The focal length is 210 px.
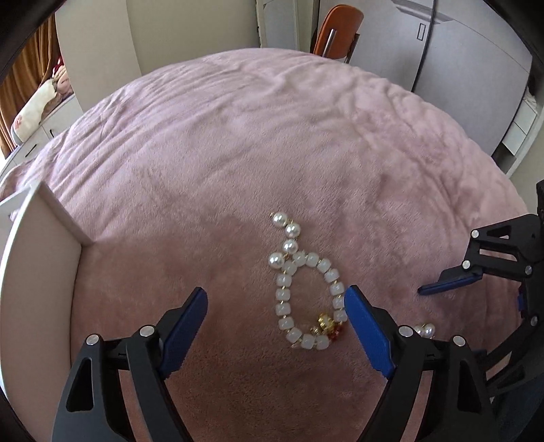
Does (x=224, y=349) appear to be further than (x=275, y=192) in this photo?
No

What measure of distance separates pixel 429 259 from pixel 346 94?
28.6cm

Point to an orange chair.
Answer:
(336,30)

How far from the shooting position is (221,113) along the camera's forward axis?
9.73 inches

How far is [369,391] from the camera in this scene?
11.2 centimetres

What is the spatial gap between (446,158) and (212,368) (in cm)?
35.2

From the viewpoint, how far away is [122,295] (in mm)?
134

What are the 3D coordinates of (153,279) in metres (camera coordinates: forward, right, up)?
(0.143, -0.095, -0.035)

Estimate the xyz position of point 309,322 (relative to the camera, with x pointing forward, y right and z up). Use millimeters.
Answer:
(137, 25, -61)

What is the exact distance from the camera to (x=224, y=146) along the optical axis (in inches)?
8.27

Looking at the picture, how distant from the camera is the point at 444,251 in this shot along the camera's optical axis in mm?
154

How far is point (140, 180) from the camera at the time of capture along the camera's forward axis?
0.631 feet

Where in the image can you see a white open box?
[44, 238]

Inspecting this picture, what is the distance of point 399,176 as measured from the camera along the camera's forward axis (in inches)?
7.62

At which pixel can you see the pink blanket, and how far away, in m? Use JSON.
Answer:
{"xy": [237, 153], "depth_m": 0.204}

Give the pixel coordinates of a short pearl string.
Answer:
[289,234]

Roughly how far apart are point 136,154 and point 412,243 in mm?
329

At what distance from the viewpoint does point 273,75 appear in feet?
1.073

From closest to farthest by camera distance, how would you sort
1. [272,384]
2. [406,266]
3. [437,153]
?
[272,384] < [406,266] < [437,153]

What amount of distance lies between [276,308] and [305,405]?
7.7 centimetres

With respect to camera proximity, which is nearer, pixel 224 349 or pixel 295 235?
pixel 224 349
